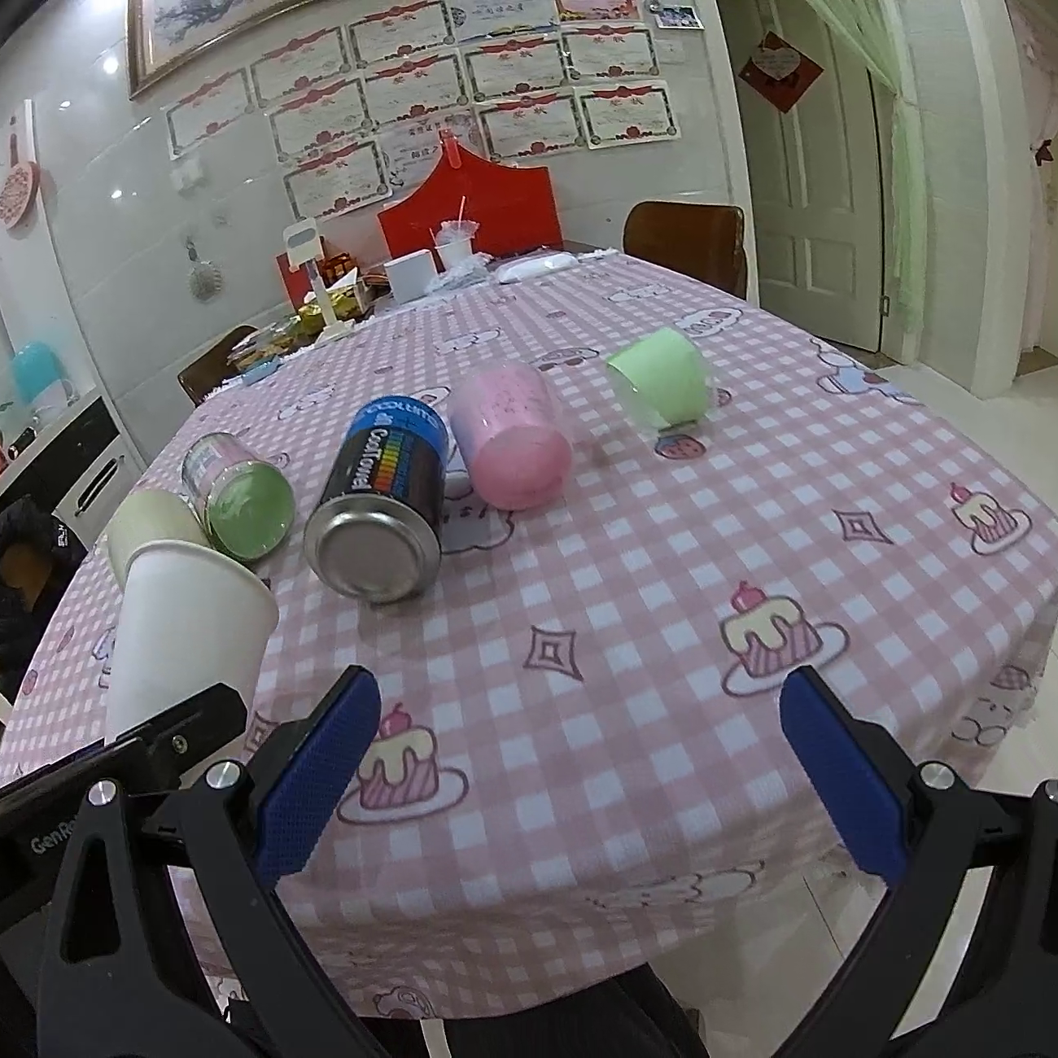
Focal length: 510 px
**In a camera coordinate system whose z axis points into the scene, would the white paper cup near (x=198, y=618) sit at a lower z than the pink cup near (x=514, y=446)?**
Yes

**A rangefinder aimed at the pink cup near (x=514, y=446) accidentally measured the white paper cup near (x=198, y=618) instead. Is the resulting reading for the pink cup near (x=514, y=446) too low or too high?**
Too low

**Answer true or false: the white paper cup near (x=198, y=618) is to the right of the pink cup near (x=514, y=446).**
False

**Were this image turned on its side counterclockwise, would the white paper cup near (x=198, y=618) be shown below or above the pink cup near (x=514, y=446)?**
Below

